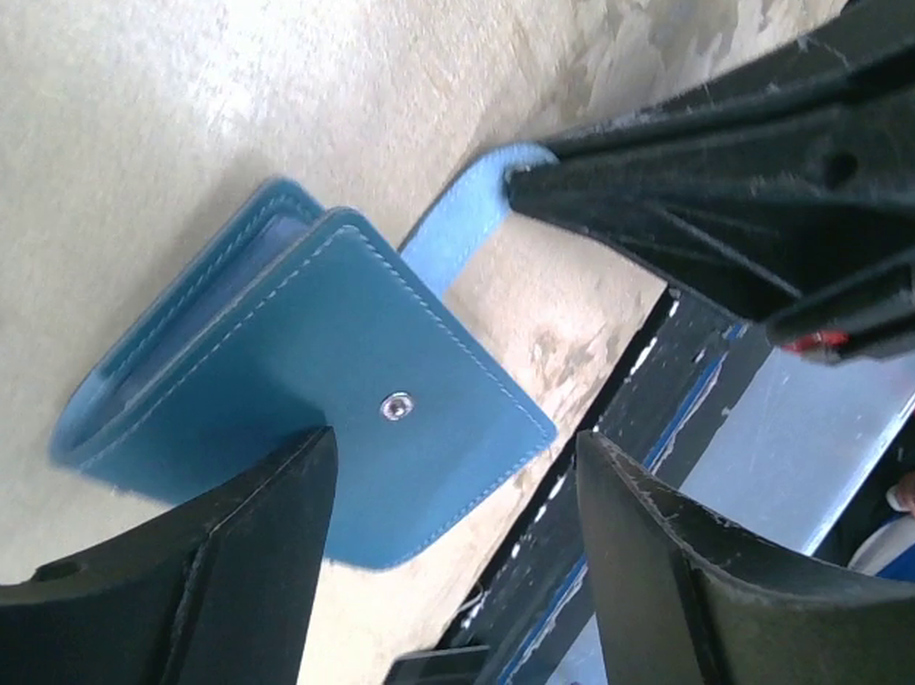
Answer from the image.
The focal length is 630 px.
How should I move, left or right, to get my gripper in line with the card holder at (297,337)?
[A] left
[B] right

A

